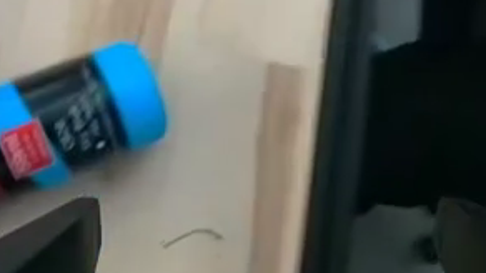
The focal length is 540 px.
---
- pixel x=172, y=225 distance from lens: 0.19 m
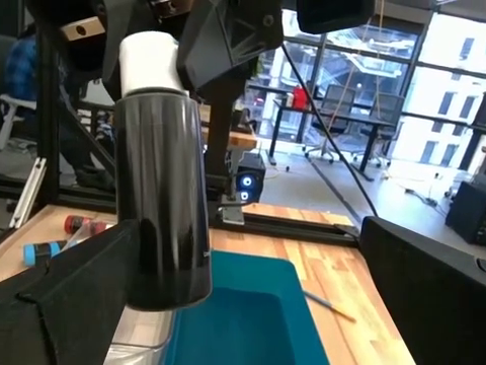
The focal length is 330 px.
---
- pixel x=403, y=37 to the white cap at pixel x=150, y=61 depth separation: 4.38 m
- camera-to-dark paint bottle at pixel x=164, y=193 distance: 0.10 m
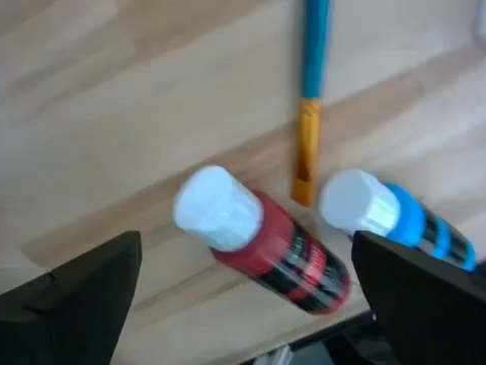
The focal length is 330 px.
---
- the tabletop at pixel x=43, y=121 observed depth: 0.10 m
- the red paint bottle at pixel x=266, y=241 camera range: 0.13 m
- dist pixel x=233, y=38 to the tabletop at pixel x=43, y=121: 0.07 m
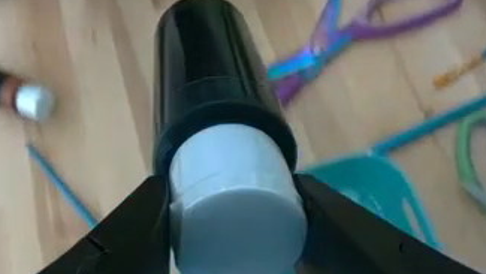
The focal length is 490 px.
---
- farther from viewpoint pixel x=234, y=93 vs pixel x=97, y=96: pixel x=97, y=96
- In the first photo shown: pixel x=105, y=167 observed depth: 0.19 m
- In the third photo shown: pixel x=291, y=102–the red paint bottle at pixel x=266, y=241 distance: 0.05 m
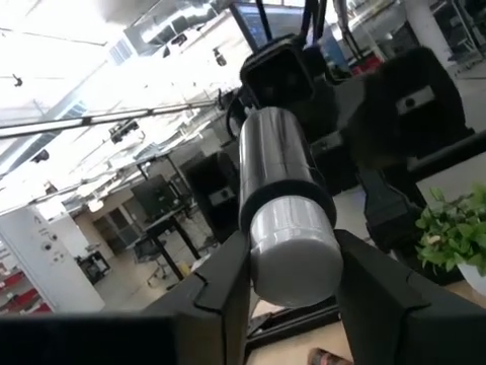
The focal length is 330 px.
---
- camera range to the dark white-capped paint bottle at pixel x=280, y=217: 0.10 m
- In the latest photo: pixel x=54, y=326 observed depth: 0.04 m
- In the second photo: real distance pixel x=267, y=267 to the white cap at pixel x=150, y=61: 0.49 m
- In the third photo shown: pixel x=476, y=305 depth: 0.06 m
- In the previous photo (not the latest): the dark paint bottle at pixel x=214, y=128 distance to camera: 0.10 m
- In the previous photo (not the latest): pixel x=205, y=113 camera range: 0.11 m
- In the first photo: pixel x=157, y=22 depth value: 0.19 m
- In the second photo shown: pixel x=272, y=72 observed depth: 4.42 m
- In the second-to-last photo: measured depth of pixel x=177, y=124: 0.11 m
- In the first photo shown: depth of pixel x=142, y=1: 0.19 m
